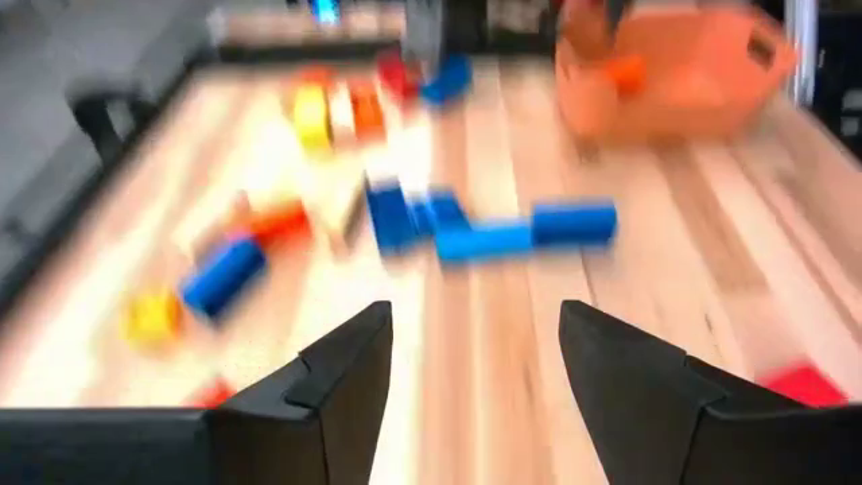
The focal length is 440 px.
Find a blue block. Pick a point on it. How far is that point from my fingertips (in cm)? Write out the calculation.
Where the fingertips would meet: pixel (475, 323), depth ≈ 11.0 cm
Blue block: pixel (237, 262), depth ≈ 32.7 cm
Ahead = object depth - fingertip depth = 32.7 - 11.0 = 21.7 cm
Right of the fingertips ≈ -15.8 cm
Down from the fingertips ≈ -0.8 cm
Total distance = sqrt(ahead^2 + right^2 + down^2) = sqrt(21.7^2 + (-15.8)^2 + (-0.8)^2) = 26.9 cm
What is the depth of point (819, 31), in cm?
53.0
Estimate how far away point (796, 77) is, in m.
0.475
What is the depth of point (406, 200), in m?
0.376
